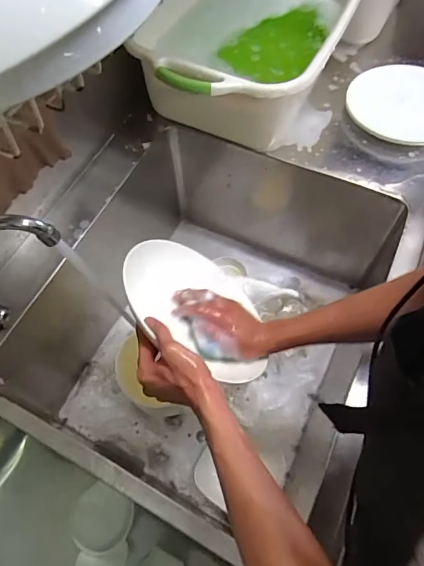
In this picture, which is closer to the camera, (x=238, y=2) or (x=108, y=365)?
(x=238, y=2)

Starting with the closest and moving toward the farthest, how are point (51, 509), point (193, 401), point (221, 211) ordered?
1. point (193, 401)
2. point (51, 509)
3. point (221, 211)

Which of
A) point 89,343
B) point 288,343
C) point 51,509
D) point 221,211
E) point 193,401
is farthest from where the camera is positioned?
point 221,211

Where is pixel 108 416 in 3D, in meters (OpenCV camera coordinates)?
(-0.234, 0.299, 0.977)

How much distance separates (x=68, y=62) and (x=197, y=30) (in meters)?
0.747

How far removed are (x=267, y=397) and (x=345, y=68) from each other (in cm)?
78.5

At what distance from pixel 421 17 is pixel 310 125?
1.495 ft

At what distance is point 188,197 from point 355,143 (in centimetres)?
50.1

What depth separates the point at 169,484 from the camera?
0.909m

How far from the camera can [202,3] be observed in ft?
2.836

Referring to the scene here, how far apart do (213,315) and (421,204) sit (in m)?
0.449

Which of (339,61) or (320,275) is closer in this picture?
(339,61)

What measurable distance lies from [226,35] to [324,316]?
2.080ft

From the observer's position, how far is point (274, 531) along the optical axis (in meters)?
0.402

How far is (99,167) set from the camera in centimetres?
83.0

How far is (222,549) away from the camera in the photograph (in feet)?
1.832

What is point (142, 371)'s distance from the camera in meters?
0.521

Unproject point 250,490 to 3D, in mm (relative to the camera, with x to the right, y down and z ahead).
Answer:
(36, 197, 428)

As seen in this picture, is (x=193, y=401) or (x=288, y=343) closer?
(x=193, y=401)

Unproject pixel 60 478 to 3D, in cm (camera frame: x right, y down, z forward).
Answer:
(-29.9, 38.3, 86.0)

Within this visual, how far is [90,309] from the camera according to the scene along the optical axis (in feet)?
3.395

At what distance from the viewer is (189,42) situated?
0.834 metres

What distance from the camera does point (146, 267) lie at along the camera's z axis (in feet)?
2.109
